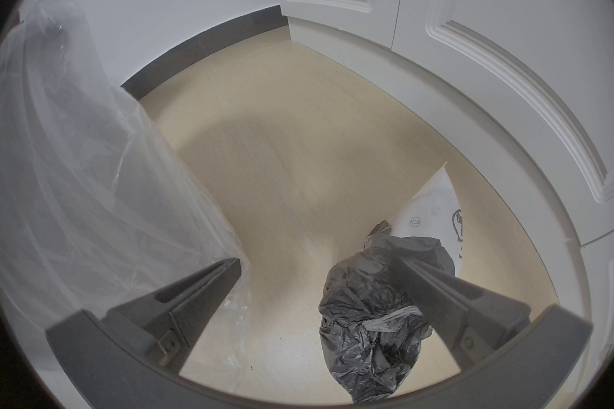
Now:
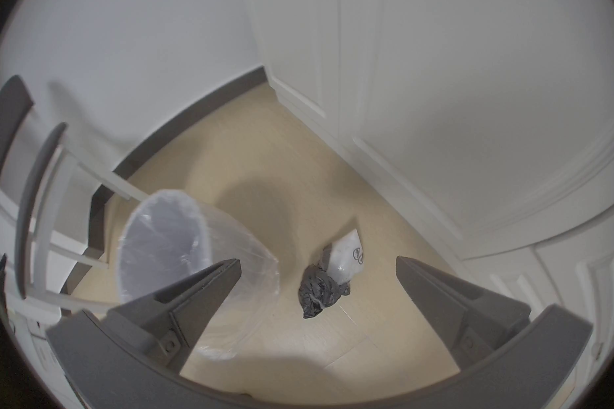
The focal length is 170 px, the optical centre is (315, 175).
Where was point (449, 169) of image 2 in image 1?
out of view
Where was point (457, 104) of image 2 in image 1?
out of view
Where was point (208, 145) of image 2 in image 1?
[193, 84]
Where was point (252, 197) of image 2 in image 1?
[235, 140]
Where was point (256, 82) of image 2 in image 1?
[266, 25]
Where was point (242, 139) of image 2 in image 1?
[237, 73]
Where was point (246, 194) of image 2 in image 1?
[226, 135]
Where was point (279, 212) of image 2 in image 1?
[278, 162]
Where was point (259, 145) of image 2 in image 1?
[259, 77]
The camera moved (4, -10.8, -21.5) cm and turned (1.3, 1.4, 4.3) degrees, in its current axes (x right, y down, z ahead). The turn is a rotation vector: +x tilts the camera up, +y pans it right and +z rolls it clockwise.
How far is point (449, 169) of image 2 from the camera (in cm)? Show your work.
Same point in image 1: out of view, so can't triangulate
Depth ≈ 20.1 cm
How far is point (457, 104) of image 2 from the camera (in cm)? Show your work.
Same point in image 1: out of view, so can't triangulate
Depth ≈ 14.4 cm
